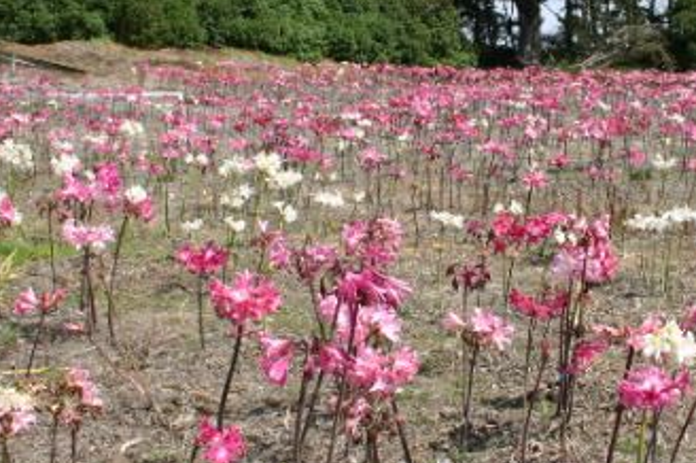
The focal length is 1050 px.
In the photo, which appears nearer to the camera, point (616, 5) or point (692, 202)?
point (692, 202)

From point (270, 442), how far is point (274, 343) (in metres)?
1.36

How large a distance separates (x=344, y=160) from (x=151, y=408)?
5.46m

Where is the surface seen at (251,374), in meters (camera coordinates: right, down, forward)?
(-0.38, 0.58, 4.41)

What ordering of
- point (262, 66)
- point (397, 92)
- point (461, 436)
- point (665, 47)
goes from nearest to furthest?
point (461, 436)
point (397, 92)
point (262, 66)
point (665, 47)

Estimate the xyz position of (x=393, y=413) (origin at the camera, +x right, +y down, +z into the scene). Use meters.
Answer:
(0.12, 0.47, 2.78)

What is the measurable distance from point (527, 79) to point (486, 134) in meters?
6.75

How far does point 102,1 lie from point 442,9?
11.9m

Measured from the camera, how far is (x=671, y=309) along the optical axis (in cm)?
491

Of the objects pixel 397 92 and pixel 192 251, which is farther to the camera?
pixel 397 92

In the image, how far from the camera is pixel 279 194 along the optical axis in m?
8.03

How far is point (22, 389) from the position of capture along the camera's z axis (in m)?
2.86

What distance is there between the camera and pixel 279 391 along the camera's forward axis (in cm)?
418

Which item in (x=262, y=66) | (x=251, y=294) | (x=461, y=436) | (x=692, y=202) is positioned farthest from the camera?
(x=262, y=66)

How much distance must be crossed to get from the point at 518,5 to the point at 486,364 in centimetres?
3323

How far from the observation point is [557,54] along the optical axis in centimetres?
3783

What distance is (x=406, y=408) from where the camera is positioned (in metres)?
3.94

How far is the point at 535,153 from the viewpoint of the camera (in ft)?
30.2

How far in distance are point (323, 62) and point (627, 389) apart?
81.2 feet

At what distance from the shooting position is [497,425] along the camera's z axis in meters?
3.80

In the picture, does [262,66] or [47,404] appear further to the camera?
[262,66]

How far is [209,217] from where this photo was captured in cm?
719

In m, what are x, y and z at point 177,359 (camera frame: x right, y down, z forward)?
(-0.70, 0.53, 4.54)
